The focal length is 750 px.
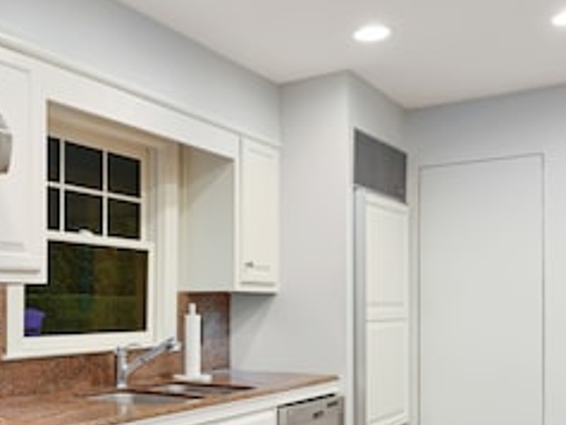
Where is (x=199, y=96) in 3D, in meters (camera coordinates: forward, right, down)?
(3.40, -0.38, -0.50)

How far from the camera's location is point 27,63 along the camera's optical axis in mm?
2429

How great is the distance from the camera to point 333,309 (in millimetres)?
3780

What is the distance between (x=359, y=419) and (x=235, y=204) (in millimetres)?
1212

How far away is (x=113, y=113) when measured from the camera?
2.83 metres

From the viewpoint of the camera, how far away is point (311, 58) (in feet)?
12.3

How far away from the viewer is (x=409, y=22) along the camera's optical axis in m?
3.41

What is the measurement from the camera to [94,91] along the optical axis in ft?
8.96

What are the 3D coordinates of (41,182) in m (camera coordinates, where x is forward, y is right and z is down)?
(2.41, -0.80, -0.10)

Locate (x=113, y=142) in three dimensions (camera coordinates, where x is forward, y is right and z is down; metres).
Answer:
(3.35, -0.76, -0.31)

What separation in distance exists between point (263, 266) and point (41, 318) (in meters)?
1.27

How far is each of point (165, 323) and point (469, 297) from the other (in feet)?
5.88

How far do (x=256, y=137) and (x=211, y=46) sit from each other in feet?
1.73

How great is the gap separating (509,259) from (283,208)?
1277 millimetres

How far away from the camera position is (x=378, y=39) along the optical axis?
3.57m

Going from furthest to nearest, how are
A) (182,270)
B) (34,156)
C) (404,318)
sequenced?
(404,318) → (182,270) → (34,156)

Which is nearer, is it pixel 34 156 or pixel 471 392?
pixel 34 156

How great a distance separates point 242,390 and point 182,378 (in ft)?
1.58

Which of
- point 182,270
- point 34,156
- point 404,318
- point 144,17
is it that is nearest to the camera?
point 34,156

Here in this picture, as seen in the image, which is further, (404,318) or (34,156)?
(404,318)

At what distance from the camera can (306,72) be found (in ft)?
12.9

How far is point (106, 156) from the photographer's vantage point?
3.33 metres

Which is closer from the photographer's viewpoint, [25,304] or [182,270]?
[25,304]
